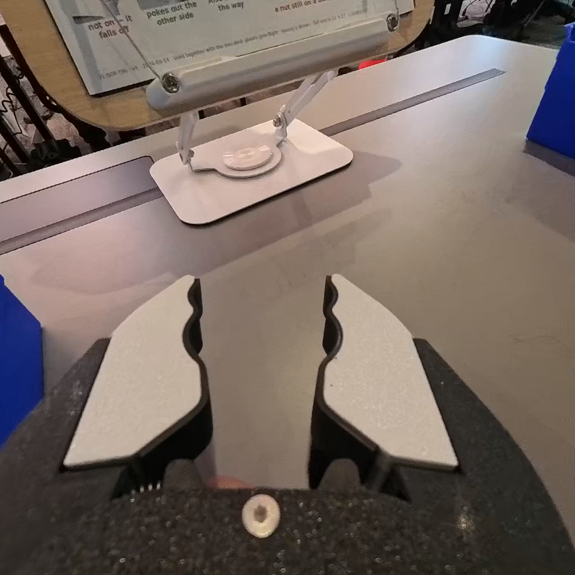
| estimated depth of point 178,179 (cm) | 38.1 |
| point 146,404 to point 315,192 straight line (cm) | 31.9 |
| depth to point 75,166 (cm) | 42.6 |
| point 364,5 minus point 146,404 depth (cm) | 20.4 |
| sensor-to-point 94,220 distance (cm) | 34.1 |
